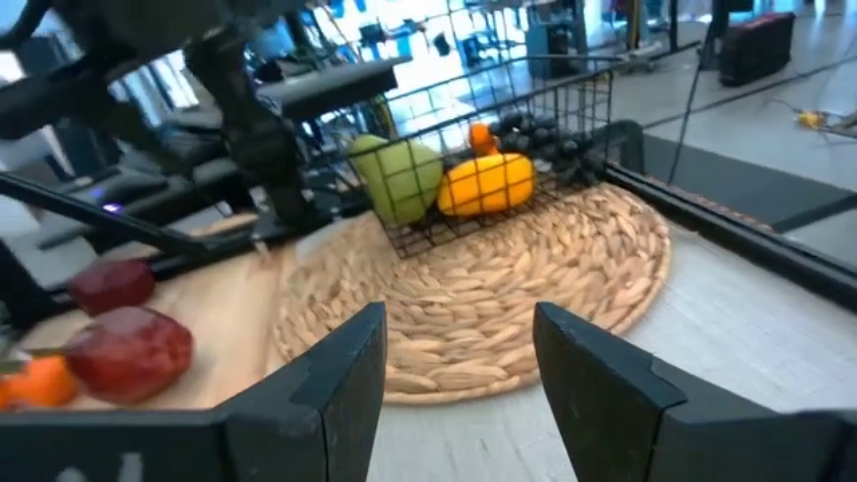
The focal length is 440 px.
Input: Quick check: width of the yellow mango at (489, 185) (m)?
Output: 0.055 m
